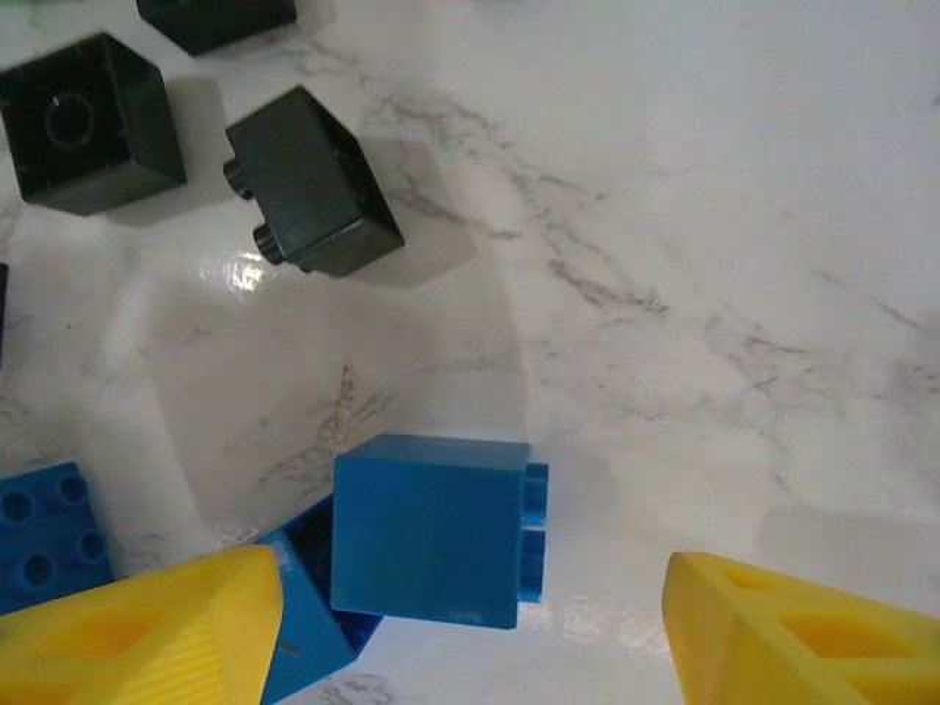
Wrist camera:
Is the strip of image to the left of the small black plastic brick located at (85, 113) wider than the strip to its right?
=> no
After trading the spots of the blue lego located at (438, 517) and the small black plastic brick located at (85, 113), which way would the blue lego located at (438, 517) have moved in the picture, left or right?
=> left
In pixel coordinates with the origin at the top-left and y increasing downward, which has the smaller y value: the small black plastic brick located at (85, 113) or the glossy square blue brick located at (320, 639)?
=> the small black plastic brick
